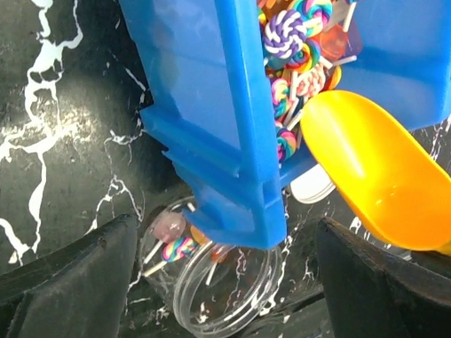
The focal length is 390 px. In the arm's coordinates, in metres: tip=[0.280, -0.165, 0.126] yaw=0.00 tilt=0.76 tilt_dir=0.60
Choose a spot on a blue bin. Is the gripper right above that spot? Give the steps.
Blue bin: pixel (185, 1)
Spot straight below the gripper: (111, 143)
Offset right in the picture ≈ 0.010 m
Offset up in the picture ≈ 0.078 m
Picture right, in the arm's axes = (cos(yaw), sin(yaw)) = (cos(0.00), sin(0.00)) = (1.000, 0.000)
Picture up, in the arm's axes = (-sin(yaw), cos(yaw)) = (0.000, 1.000)
Move = offset right × picture right + offset up × picture up = 0.010 × (1.000, 0.000) + 0.078 × (0.000, 1.000) = (0.010, 0.078) m
Goal = tip + move = (0.280, -0.165) + (0.010, 0.078) = (0.290, -0.087) m
Distance to move = √(0.010² + 0.078²) = 0.079 m
Lined up (within 0.02 m)? 0.079 ≥ 0.02, so no
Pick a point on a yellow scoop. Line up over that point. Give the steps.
Yellow scoop: pixel (400, 193)
Spot straight below the gripper: (111, 143)
Offset right in the picture ≈ 0.151 m
Offset up in the picture ≈ -0.040 m
Picture right, in the arm's axes = (cos(yaw), sin(yaw)) = (cos(0.00), sin(0.00)) = (1.000, 0.000)
Picture up, in the arm's axes = (-sin(yaw), cos(yaw)) = (0.000, 1.000)
Move = offset right × picture right + offset up × picture up = 0.151 × (1.000, 0.000) + (-0.040) × (0.000, 1.000) = (0.151, -0.040) m
Goal = tip + move = (0.280, -0.165) + (0.151, -0.040) = (0.431, -0.205) m
Distance to move = √(0.151² + (-0.040)²) = 0.156 m
Lined up to begin with (within 0.02 m)? 0.156 ≥ 0.02, so no
